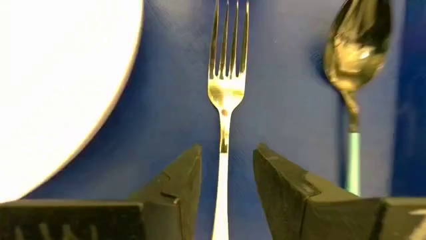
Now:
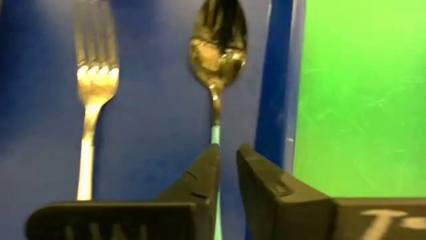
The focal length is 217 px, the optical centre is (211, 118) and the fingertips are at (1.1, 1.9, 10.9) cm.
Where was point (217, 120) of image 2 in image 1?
[354, 125]
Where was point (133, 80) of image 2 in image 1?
[258, 82]
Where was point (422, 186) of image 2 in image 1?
out of view
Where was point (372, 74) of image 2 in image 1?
out of view
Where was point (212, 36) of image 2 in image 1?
[353, 35]
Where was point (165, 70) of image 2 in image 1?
[290, 74]
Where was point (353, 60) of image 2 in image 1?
out of view
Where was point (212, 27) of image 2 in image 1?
[353, 25]
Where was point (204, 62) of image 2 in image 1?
[341, 63]
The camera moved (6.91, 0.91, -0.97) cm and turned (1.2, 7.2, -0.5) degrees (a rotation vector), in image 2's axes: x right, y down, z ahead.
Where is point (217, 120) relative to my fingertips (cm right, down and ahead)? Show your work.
Match in image 1: (354, 125)
Lens distortion: small
Corrected for the turn = (354, 125) rotated by (-1.2, -7.2, 0.5) degrees = (318, 130)
Disparity in x = 318 - 217 = 101 px
Pixels from centre = 318 - 211 = 107 px
Depth = (focal length * move right - pixels from centre * move ahead) / disparity = (217 * 6.91 - 107 * (-0.97)) / 101 = (1499.47 - (-103.79)) / 101 = 1603.26 / 101 = 15.9 cm
Right of the camera = (x - centre x) * depth / focal length = (217 - 211) * 15.9 / 217 = 0.4 cm
Down from the camera = (y - centre y) * depth / focal length = (120 - 118) * 15.9 / 217 = 0.1 cm
Offset = (right, down, depth) - fingertips = (0.4, 0.1, 15.9) - (1.1, 1.9, 10.9) = (-0.7, -1.8, 5.0) cm
Between the fingers? no
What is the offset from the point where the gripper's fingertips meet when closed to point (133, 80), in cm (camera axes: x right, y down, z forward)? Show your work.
Match in image 1: (258, 82)
Lens distortion: small
Corrected for the turn = (258, 82) rotated by (-1.2, -7.2, 0.5) degrees = (230, 88)
Disparity in x = 230 - 133 = 97 px
Pixels from centre = 230 - 211 = 19 px
Depth = (focal length * move right - pixels from centre * move ahead) / disparity = (217 * 6.91 - 19 * (-0.97)) / 97 = (1499.47 - (-18.43)) / 97 = 1517.9 / 97 = 15.6 cm
Right of the camera = (x - centre x) * depth / focal length = (133 - 211) * 15.6 / 217 = -5.6 cm
Down from the camera = (y - centre y) * depth / focal length = (80 - 118) * 15.6 / 217 = -2.7 cm
Offset = (right, down, depth) - fingertips = (-5.6, -2.7, 15.6) - (1.1, 1.9, 10.9) = (-6.7, -4.6, 4.7) cm
Between the fingers? no
